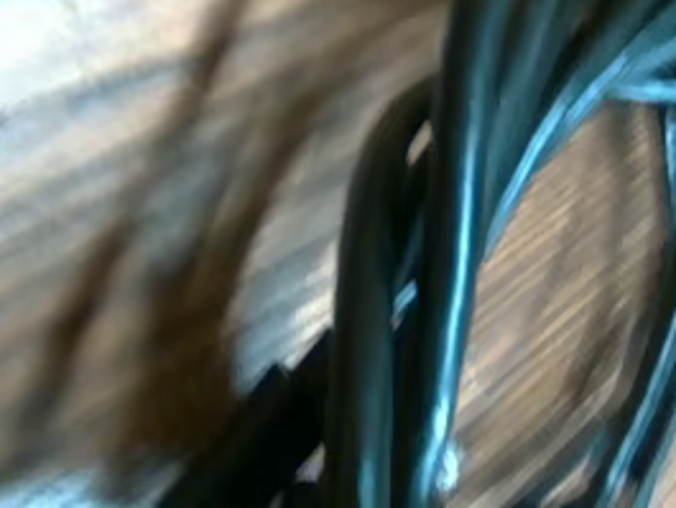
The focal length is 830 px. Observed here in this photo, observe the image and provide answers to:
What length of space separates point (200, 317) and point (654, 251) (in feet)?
0.344

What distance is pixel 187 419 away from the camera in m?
0.106

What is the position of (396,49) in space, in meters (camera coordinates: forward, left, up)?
(0.109, -0.008, 0.027)

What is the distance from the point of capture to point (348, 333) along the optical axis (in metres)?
0.081

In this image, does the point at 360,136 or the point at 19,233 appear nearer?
the point at 19,233

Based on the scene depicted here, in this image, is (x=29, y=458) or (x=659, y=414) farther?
(x=659, y=414)

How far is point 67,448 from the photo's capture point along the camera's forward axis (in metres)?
0.097

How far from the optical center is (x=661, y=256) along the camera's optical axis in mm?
170

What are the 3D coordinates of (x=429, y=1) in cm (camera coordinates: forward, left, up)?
(11.0, -1.2, 3.4)

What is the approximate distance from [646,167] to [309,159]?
8.1 cm

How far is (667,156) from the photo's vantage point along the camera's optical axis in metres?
0.158

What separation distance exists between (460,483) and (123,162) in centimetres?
8.9

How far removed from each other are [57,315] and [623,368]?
0.125 m

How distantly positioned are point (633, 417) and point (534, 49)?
0.328 feet

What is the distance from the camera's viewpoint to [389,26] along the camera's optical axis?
10.7cm

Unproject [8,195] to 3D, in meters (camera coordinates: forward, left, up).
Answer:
(0.084, 0.033, 0.006)

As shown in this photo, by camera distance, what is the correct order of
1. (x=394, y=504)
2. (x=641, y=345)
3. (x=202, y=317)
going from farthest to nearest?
(x=641, y=345) → (x=202, y=317) → (x=394, y=504)

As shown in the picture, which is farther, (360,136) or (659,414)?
(659,414)

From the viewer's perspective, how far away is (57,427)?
95 millimetres

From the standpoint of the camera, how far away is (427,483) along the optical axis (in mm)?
83

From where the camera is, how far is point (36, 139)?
8.4cm

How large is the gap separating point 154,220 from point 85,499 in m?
0.035

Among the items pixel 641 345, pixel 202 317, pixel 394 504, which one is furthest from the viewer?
pixel 641 345
